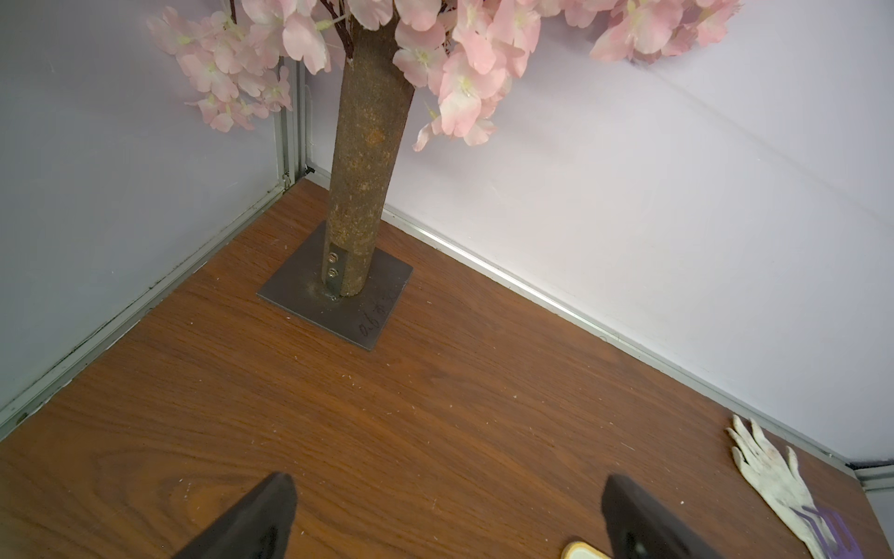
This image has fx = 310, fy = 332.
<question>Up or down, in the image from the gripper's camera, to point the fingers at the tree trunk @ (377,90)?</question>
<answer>up</answer>
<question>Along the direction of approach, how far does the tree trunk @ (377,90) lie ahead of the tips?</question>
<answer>approximately 18.8 cm</answer>
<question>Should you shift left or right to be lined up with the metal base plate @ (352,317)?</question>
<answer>left</answer>
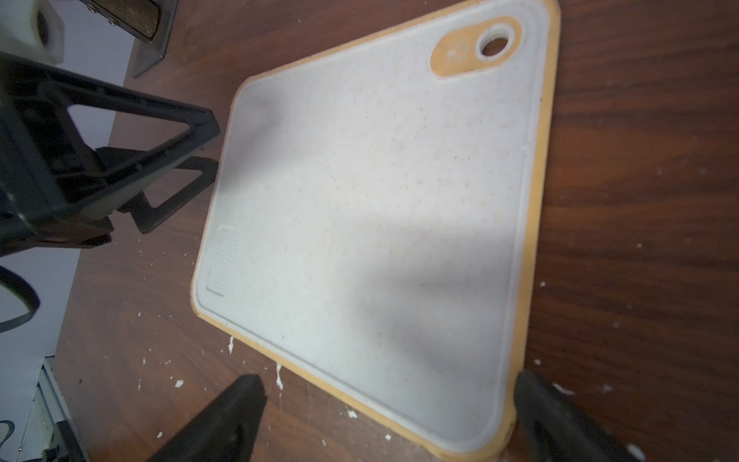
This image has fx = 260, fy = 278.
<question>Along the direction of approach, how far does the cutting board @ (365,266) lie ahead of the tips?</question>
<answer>approximately 5.5 cm</answer>
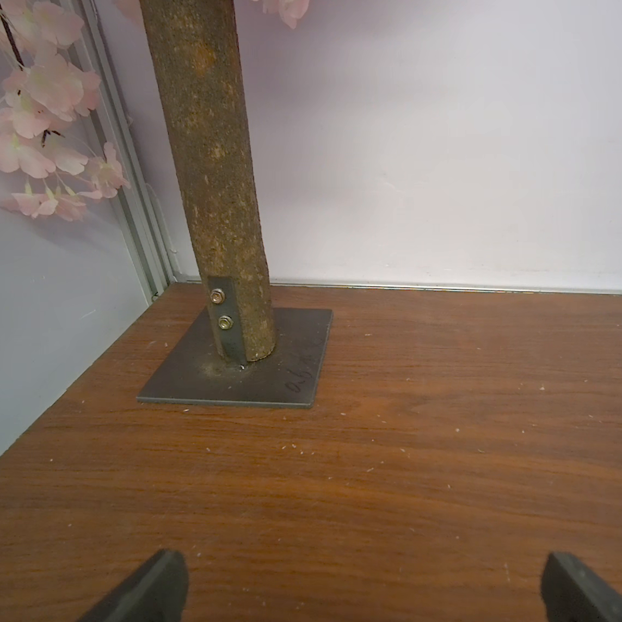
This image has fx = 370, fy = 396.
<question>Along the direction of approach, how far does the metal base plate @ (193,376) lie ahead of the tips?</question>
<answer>approximately 20.7 cm</answer>
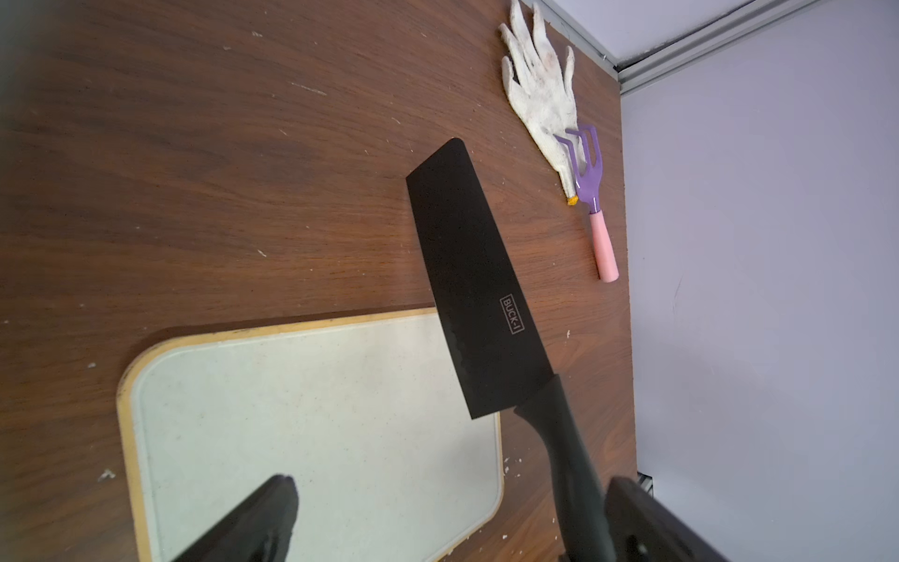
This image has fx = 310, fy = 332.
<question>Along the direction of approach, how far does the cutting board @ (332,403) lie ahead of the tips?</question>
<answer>approximately 9.6 cm</answer>
